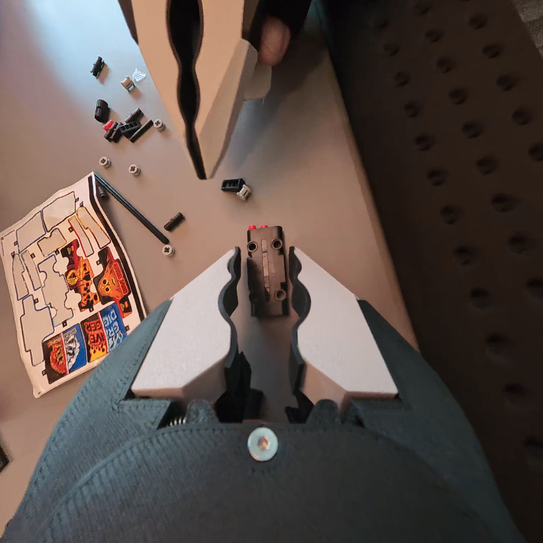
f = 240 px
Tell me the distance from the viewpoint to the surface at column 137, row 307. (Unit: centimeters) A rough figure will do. 17 centimeters
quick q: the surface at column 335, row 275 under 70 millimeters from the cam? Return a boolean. false
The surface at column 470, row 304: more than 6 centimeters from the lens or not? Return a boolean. true
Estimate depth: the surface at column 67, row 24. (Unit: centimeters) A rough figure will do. 24 centimeters
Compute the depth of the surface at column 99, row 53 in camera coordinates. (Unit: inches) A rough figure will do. 9 inches
